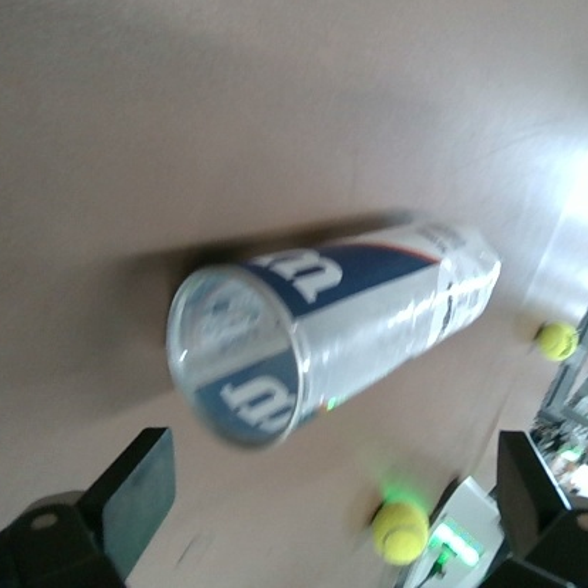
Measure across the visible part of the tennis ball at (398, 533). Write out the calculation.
True size: about 6.3 cm
Edge pixels: (372, 533), (428, 533)
Apparent size = 428 - 372 = 56 px
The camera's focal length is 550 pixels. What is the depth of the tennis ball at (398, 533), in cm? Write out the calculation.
Distance from the camera = focal length * true size / apparent size = 550 * 6.3 / 56 = 61.9 cm
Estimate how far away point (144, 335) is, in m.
0.228
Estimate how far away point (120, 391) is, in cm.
23.0
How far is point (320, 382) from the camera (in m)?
0.216
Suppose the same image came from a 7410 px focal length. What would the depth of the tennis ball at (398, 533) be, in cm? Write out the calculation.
Distance from the camera = focal length * true size / apparent size = 7410 * 6.3 / 56 = 833.6 cm
